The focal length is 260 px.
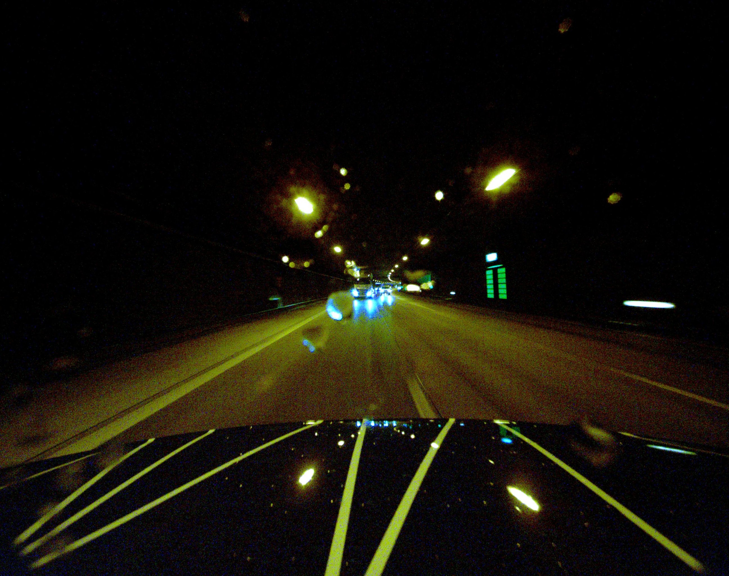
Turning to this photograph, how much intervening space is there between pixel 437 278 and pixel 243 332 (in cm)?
2900

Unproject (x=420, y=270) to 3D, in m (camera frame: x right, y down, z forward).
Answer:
(10.21, -3.84, 48.29)

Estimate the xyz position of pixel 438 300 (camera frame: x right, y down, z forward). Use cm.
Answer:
(767, 106, 2693)

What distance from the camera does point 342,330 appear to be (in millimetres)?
10087

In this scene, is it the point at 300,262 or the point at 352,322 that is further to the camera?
the point at 300,262

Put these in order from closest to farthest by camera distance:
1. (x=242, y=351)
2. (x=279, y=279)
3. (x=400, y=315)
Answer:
1. (x=242, y=351)
2. (x=400, y=315)
3. (x=279, y=279)

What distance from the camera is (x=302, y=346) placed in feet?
24.3

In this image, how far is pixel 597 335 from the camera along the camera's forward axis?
7.76 metres

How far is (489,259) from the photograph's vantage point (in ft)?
63.8

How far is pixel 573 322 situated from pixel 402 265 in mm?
35802

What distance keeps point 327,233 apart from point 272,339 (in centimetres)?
819

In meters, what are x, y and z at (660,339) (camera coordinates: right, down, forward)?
(8.04, 1.34, 6.99)

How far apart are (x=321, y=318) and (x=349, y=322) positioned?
7.80 feet

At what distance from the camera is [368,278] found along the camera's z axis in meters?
37.0

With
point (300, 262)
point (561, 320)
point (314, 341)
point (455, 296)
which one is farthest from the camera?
point (455, 296)

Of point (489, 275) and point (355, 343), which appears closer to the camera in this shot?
point (355, 343)

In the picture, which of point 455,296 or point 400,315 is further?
point 455,296

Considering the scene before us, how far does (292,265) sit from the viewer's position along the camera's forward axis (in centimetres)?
2321

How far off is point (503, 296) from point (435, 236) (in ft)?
20.5

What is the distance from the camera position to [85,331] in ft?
20.1

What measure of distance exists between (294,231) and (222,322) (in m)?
5.87

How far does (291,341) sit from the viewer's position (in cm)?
833

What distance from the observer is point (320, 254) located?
2378cm
